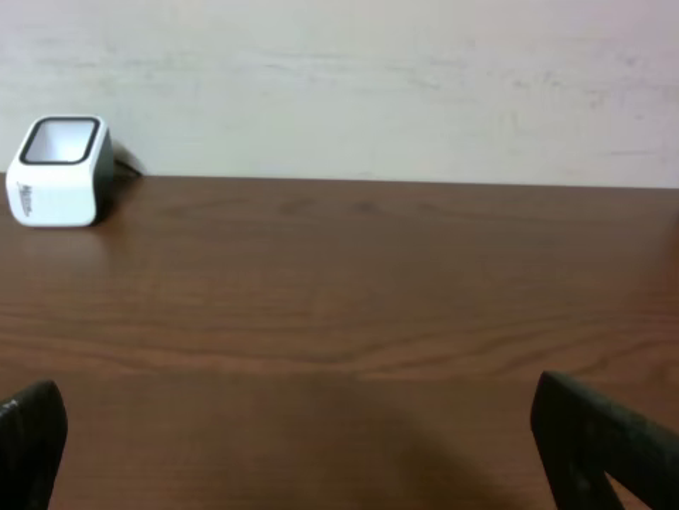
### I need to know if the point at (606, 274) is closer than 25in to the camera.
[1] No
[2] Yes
[2]

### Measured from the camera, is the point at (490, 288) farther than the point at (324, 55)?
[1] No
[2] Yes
[1]

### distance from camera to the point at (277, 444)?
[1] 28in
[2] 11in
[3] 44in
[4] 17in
[2]

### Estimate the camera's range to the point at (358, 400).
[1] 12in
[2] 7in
[1]

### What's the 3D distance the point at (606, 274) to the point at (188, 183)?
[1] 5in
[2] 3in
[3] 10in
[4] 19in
[4]

